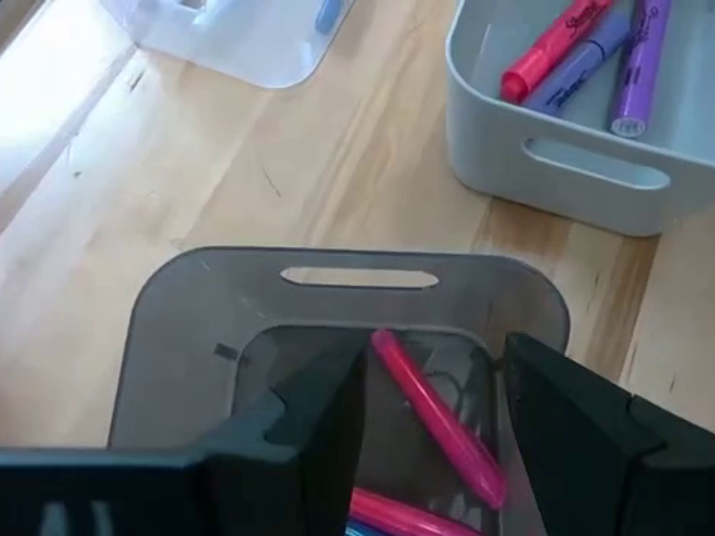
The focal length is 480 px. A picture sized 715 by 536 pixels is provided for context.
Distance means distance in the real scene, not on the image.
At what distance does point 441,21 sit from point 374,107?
0.07 metres

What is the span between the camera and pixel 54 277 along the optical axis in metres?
0.26

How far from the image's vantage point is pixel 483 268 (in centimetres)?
16.1

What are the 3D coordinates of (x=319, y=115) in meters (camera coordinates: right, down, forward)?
(-0.021, -0.086, 0.276)

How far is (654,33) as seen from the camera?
253 mm

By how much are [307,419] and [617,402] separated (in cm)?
4.6

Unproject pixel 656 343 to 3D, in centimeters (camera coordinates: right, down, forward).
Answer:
(14.5, 3.7, 22.1)

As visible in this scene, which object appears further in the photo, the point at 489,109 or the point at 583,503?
the point at 489,109

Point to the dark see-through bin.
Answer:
(191,343)

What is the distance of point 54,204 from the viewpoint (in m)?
0.27

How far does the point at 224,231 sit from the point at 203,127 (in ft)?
0.21

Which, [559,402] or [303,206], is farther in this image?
[303,206]

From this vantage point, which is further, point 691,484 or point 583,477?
point 583,477

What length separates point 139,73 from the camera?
0.964 feet

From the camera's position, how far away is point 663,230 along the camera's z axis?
0.22m

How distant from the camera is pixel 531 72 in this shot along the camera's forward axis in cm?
25.3

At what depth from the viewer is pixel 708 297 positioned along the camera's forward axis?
0.739 feet

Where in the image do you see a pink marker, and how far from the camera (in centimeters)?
(443, 425), 20.6 centimeters

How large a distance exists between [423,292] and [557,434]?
113 mm
